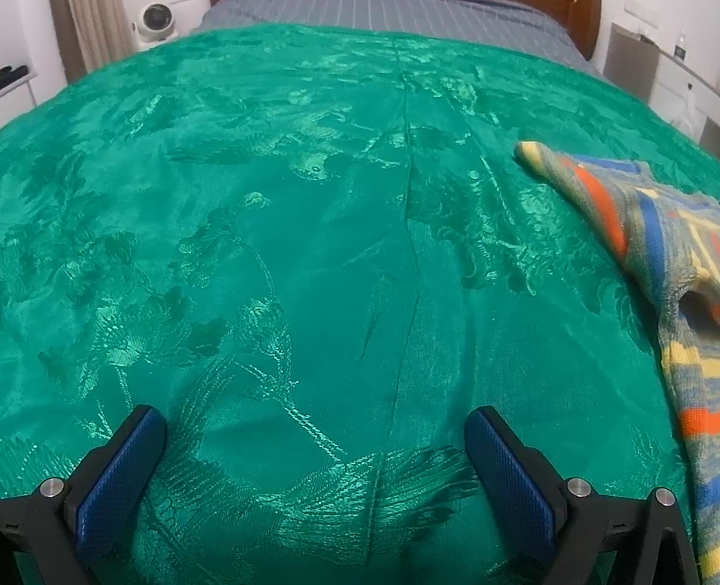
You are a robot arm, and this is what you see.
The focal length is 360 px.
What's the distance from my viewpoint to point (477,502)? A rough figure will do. Somewhere near 8 cm.
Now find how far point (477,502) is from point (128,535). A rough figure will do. Somewhere around 9 cm.
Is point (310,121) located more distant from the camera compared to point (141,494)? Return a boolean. True
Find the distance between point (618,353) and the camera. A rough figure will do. 11 cm, roughly.
